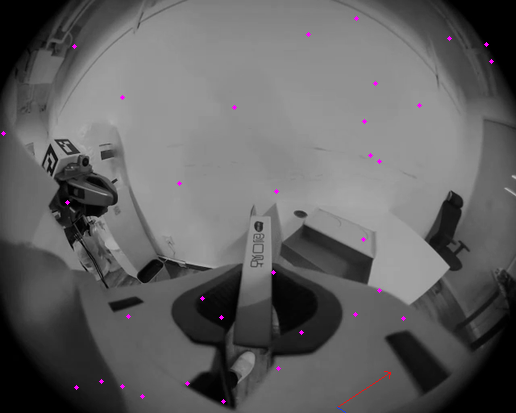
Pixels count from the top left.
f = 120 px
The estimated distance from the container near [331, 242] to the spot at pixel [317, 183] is 13.9 inches.
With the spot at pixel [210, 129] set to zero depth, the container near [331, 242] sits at -6.8 inches.
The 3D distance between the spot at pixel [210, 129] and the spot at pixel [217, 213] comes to 16.7 inches.
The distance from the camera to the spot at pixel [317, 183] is 22.2 inches.
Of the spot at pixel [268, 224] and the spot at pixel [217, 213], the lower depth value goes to the spot at pixel [268, 224].
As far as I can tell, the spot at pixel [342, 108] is 15.7 inches from the camera.
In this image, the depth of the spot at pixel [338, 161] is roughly 20.1 inches.
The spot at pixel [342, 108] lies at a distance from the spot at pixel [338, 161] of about 9.9 inches.
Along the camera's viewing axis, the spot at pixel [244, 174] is 22.0 inches out.
